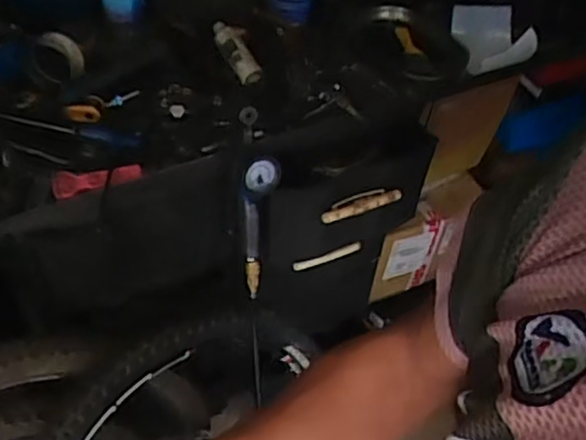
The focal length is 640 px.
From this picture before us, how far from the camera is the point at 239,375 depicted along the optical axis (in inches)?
58.11

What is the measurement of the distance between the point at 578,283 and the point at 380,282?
4.057ft

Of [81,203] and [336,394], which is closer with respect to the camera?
[336,394]

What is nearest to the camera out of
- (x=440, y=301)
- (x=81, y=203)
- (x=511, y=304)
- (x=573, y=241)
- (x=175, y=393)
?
(x=573, y=241)

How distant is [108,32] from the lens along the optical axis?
3.592ft

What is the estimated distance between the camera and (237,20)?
106.4cm

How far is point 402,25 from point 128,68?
49.3 centimetres

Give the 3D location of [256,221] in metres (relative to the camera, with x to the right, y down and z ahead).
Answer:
(-0.053, 0.002, 0.924)

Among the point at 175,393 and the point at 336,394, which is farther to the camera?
the point at 175,393

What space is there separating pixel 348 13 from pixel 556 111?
0.53 metres

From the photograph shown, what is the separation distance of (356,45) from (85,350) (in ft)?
2.28

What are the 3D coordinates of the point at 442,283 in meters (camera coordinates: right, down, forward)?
(0.096, 0.041, 0.419)

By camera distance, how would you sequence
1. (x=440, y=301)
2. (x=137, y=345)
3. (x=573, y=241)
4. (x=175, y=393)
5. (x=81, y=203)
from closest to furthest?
(x=573, y=241) < (x=440, y=301) < (x=81, y=203) < (x=137, y=345) < (x=175, y=393)

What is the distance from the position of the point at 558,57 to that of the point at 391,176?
37.8 cm

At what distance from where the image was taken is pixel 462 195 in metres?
1.45

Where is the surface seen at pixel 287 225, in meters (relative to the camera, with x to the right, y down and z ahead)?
(-0.009, 0.008, 0.964)

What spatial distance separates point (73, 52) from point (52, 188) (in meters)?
0.26

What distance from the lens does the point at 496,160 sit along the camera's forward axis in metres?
1.45

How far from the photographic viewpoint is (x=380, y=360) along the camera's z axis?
0.50 metres

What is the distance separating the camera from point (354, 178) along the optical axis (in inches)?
38.74

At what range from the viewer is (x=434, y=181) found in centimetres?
139.7

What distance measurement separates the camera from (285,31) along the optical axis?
1116 millimetres
